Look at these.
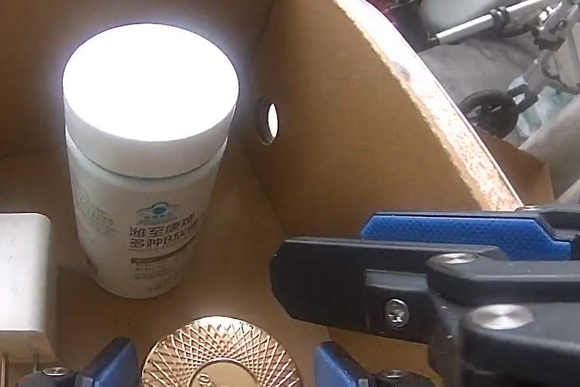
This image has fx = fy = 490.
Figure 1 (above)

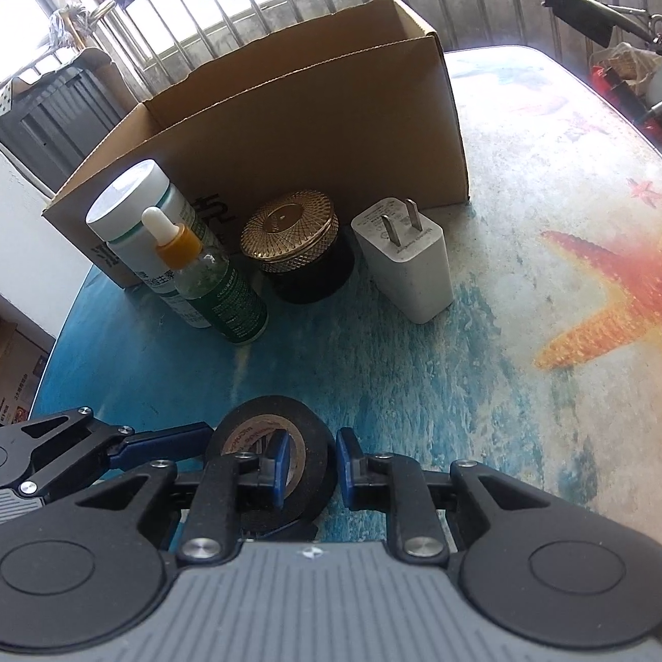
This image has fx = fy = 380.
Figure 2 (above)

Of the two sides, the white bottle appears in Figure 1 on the left.
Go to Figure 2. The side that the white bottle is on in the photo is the left.
